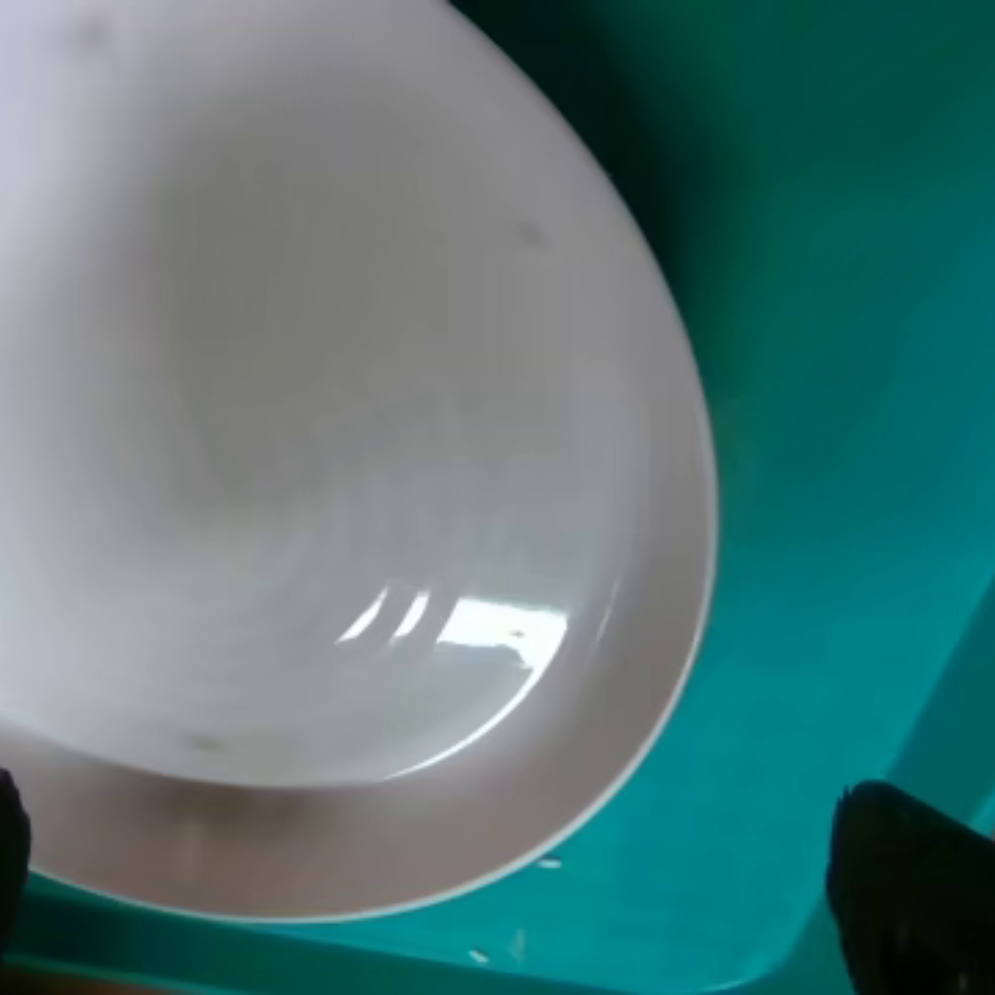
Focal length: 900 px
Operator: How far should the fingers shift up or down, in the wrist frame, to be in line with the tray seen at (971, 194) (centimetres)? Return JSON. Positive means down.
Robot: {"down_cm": -5.6}
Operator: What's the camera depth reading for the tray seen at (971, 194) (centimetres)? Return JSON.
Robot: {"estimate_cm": 12.3}
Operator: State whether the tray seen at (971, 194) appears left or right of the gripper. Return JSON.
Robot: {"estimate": "right"}
